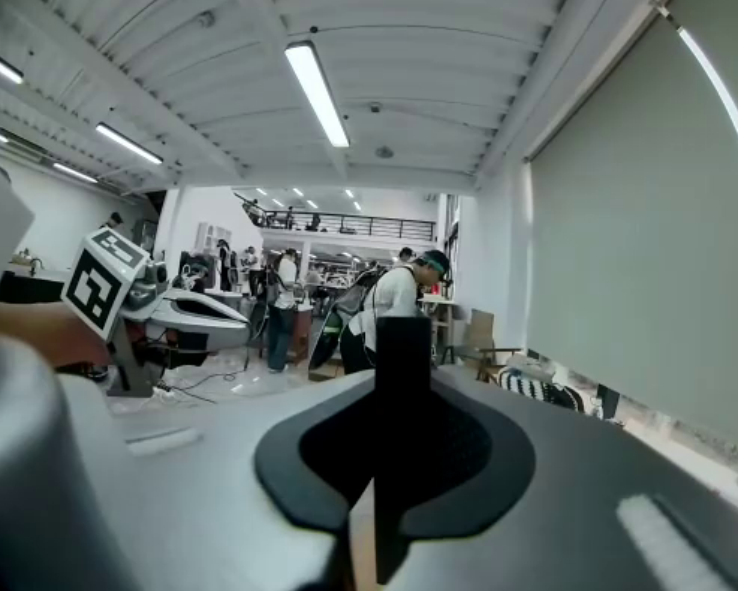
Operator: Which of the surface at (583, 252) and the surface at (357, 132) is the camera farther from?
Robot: the surface at (357, 132)
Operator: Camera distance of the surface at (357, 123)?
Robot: 2.04 metres
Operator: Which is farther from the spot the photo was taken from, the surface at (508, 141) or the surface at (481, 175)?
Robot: the surface at (481, 175)
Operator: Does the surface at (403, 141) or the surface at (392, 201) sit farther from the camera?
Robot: the surface at (392, 201)
